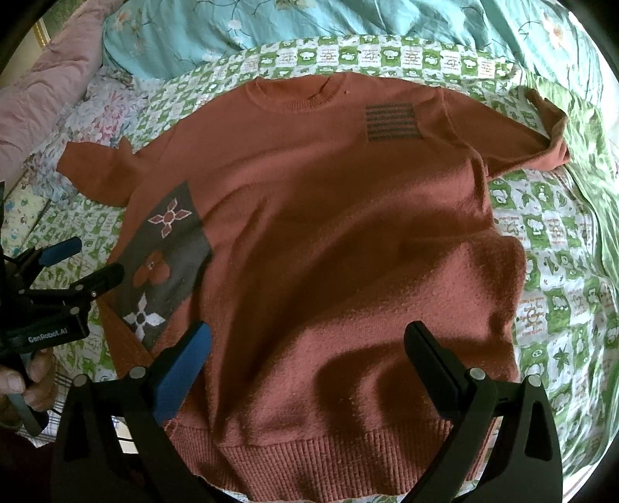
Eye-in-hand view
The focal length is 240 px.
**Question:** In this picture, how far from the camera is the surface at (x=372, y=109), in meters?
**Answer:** About 0.294 meters from the camera.

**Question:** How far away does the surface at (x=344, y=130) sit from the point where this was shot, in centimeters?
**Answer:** 29.1 centimeters from the camera.

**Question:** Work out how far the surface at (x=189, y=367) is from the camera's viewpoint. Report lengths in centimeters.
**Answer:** Roughly 8.1 centimeters from the viewpoint.

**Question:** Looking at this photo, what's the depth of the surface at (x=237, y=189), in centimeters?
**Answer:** It's 26.5 centimeters away.

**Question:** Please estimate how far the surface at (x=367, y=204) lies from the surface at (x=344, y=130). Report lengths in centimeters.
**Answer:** The distance is about 16.0 centimeters.

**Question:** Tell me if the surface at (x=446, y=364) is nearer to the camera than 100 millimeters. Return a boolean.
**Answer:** true

